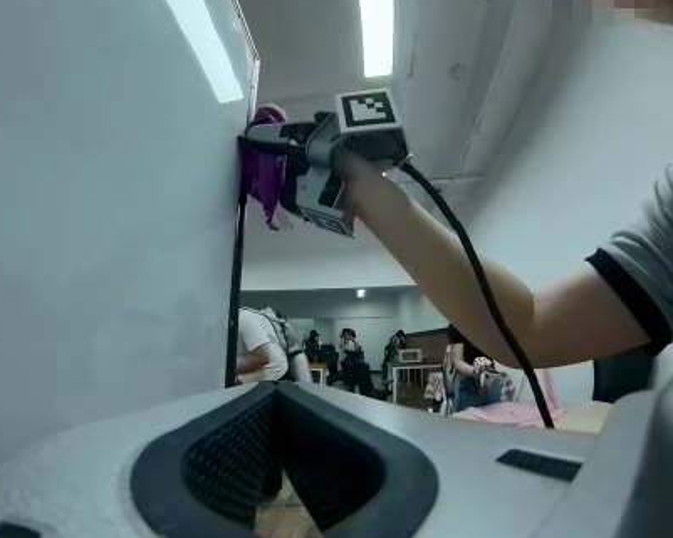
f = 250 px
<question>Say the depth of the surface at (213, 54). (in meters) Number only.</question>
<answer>0.208</answer>
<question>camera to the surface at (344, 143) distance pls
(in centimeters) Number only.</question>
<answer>26.5</answer>
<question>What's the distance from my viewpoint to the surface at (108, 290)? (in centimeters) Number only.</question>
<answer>9.6</answer>
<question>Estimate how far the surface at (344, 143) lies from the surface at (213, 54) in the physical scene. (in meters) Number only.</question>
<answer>0.186</answer>
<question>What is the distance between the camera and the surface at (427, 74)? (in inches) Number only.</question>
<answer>76.9</answer>
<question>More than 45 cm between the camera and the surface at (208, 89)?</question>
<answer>no</answer>
